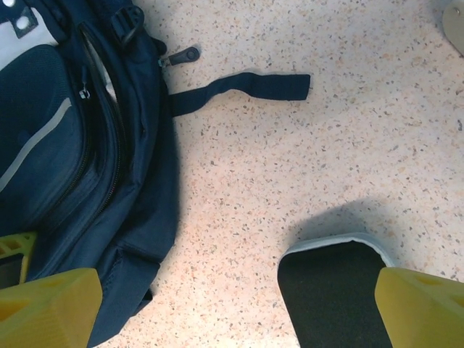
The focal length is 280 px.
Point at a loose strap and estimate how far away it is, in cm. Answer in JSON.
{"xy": [239, 86], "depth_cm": 25.8}
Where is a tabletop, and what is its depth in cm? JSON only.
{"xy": [326, 145], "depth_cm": 22.8}
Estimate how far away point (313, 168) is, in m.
0.230
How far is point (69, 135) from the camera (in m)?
0.217
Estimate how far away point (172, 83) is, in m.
0.289
